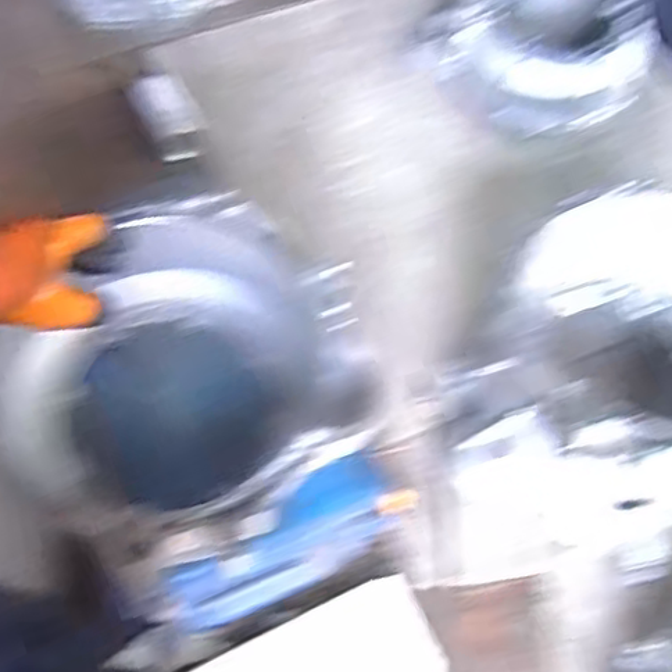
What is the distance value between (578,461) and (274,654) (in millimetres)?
407

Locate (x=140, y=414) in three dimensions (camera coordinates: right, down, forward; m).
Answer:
(-0.190, 0.076, 0.782)

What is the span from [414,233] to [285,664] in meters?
0.609

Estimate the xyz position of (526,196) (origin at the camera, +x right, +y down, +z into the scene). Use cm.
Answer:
(28.6, -21.0, 123.5)

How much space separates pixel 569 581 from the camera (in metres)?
0.951

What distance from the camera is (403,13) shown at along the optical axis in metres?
1.407

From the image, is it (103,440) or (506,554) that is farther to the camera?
(506,554)

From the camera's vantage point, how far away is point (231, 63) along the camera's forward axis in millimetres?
1338

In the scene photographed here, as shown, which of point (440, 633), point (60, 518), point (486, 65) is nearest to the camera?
point (60, 518)

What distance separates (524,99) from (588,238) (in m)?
0.373

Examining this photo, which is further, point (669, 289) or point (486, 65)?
point (486, 65)

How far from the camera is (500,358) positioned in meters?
0.984

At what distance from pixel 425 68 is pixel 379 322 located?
453 millimetres

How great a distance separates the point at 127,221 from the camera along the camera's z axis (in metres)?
0.769

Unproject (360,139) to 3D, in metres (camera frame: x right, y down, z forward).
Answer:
(0.037, -0.308, 1.277)

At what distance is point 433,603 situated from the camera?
0.959 m

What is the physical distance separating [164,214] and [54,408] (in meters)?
0.212

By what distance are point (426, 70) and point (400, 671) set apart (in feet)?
2.999

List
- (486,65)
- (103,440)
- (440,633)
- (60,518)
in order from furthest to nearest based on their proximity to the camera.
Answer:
1. (486,65)
2. (440,633)
3. (103,440)
4. (60,518)

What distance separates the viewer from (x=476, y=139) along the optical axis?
1267 millimetres

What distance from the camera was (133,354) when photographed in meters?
0.809

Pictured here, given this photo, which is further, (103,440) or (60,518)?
(103,440)

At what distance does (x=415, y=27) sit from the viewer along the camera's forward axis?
4.531 ft
